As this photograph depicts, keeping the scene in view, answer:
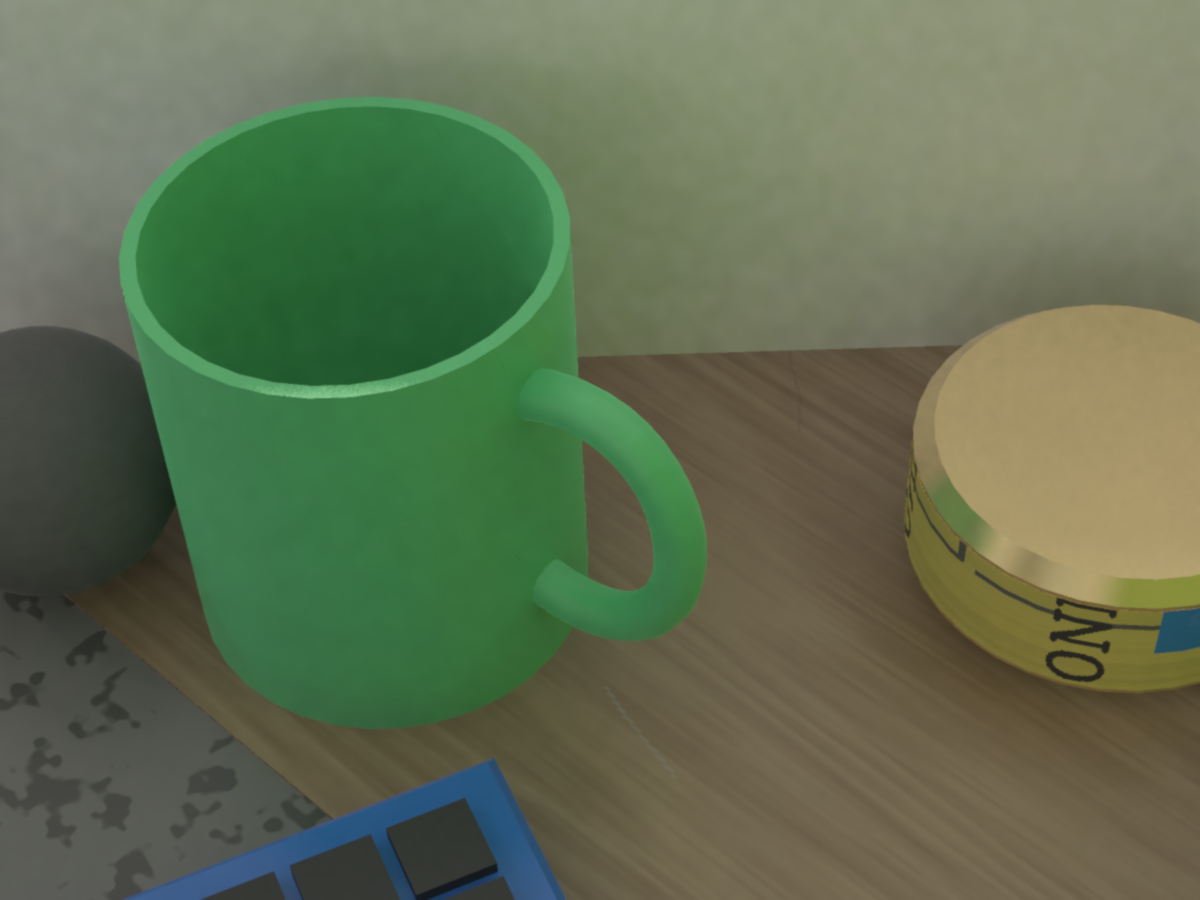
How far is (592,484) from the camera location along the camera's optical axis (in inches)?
19.71

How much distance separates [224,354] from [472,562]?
0.078 meters

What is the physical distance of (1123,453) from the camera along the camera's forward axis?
0.455 meters

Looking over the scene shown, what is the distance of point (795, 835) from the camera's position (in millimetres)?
436

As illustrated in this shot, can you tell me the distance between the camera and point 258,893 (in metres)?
0.411

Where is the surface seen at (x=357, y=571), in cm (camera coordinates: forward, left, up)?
(42.0, 4.5, -2.3)

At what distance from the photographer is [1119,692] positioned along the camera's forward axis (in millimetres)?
452

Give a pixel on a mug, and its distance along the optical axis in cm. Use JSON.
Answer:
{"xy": [405, 481], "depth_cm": 40.4}

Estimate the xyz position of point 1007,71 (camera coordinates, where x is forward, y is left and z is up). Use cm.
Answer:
(46.9, -8.5, 7.9)

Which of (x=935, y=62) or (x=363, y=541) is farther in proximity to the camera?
(x=935, y=62)

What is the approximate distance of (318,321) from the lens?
48.0 cm

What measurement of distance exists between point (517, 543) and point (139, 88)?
0.129 metres

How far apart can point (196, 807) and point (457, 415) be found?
106mm

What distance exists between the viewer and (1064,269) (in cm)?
51.0

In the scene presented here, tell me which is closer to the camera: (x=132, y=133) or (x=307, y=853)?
(x=307, y=853)

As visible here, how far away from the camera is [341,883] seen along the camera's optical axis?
412 millimetres

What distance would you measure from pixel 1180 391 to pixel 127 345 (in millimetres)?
238

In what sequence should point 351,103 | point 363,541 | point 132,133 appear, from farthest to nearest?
point 132,133 → point 351,103 → point 363,541
